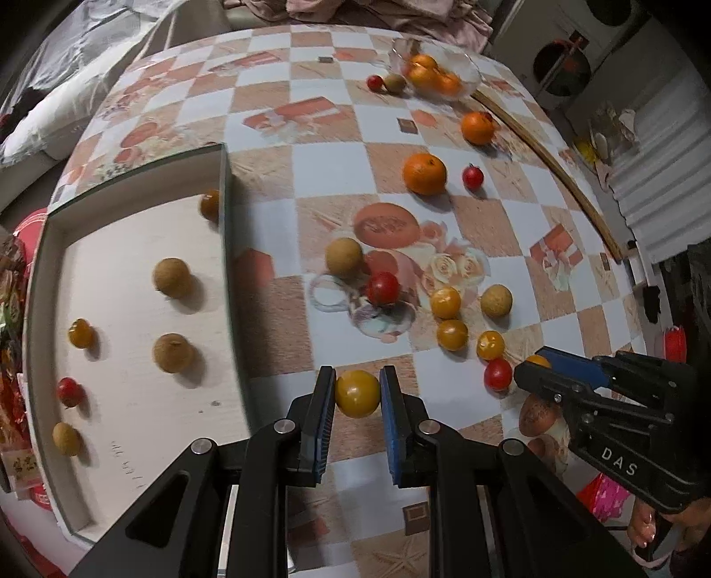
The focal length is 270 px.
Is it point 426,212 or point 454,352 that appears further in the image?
point 426,212

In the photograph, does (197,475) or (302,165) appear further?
(302,165)

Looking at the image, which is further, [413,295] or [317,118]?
[317,118]

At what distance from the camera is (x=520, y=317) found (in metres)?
0.20

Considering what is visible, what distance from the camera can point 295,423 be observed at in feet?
0.26

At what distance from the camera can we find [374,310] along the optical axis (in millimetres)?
184

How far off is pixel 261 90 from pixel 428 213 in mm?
236

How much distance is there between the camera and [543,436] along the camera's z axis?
179 millimetres

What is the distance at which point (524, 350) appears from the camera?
0.20m

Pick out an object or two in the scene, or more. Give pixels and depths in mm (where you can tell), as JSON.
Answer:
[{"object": "glass bowl", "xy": [466, 66]}, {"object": "worktop", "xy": [489, 231], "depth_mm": 220}, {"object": "yellow tomato", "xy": [357, 393], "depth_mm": 109}, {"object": "tray", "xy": [133, 320], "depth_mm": 147}]

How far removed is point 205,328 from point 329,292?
0.09 m

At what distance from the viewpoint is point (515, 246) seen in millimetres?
222

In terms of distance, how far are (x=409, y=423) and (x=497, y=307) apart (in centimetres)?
13.3

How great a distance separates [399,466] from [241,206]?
0.648 ft

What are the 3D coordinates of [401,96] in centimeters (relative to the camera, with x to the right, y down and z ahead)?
(5.2, -24.7, 25.6)

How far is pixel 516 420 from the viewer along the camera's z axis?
0.18m

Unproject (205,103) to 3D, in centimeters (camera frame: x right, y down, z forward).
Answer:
(-17.2, -22.5, 21.1)

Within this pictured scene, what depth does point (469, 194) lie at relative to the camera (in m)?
0.23
